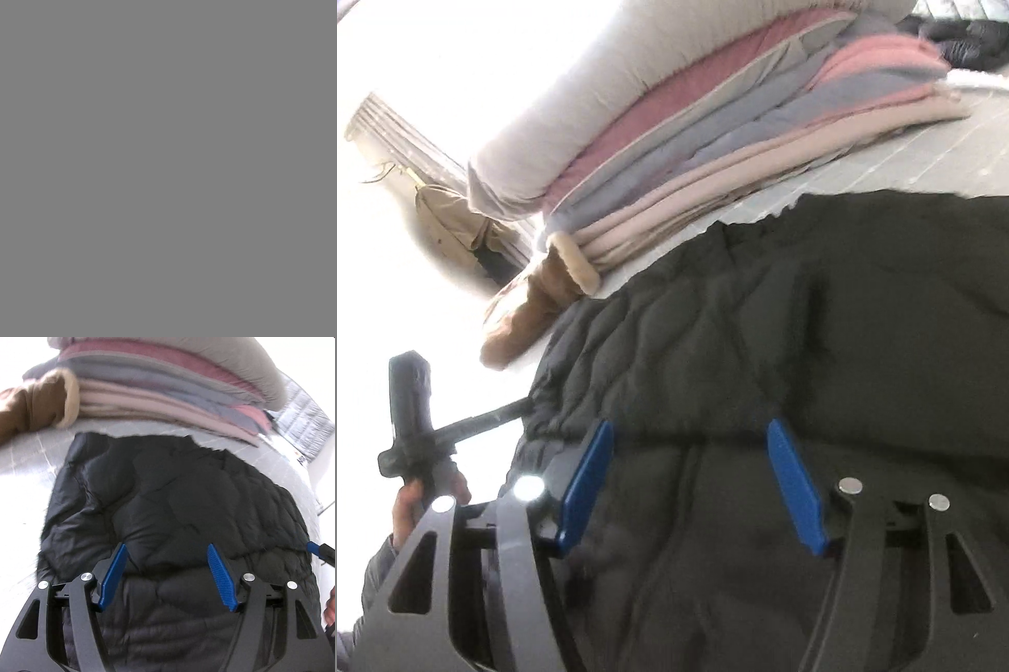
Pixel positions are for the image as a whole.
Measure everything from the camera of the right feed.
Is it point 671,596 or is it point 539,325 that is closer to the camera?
point 671,596

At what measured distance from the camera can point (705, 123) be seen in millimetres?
456

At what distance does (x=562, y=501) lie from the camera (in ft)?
0.247

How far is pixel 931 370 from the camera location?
0.155m

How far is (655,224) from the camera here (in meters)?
0.594

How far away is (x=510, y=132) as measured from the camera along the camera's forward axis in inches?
17.26

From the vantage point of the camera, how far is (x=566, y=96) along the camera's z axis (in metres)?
0.398

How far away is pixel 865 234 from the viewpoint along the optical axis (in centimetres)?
27.3

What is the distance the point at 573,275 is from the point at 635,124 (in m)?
0.338

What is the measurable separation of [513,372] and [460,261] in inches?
68.82

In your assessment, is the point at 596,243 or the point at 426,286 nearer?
the point at 596,243

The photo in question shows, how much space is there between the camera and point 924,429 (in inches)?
5.53

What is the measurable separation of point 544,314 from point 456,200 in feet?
6.117

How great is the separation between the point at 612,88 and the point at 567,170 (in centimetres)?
20.2

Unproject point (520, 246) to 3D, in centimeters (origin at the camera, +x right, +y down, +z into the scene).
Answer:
(-119.9, -70.4, 224.4)

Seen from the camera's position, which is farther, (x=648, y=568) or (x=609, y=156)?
(x=609, y=156)

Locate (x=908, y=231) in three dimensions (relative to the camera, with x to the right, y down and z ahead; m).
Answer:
(0.224, -0.103, 0.234)
